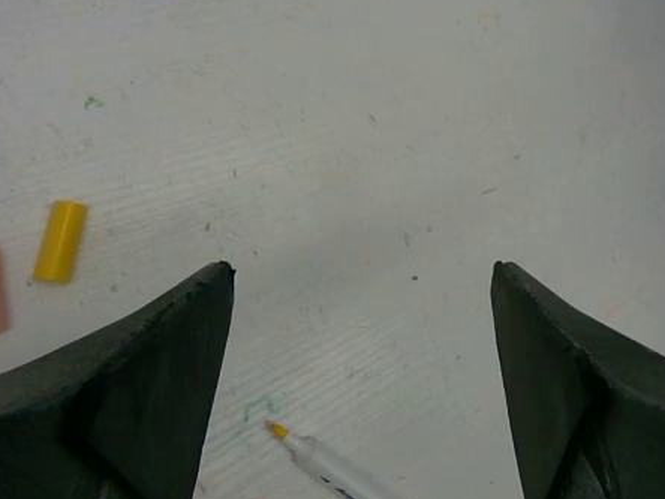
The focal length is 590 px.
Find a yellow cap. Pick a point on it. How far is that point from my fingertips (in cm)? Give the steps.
Where the fingertips would meet: pixel (370, 273), depth: about 14.8 cm
Yellow cap: pixel (66, 221), depth: about 22.4 cm
Ahead = object depth - fingertip depth = 22.4 - 14.8 = 7.6 cm
Right of the fingertips: about -12.2 cm
Down from the fingertips: about -0.7 cm
Total distance = sqrt(ahead^2 + right^2 + down^2) = sqrt(7.6^2 + (-12.2)^2 + (-0.7)^2) = 14.4 cm
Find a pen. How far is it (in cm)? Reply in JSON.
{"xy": [345, 480], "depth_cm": 26.4}
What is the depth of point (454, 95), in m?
0.34
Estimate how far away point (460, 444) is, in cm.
29.7
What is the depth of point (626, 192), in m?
0.40
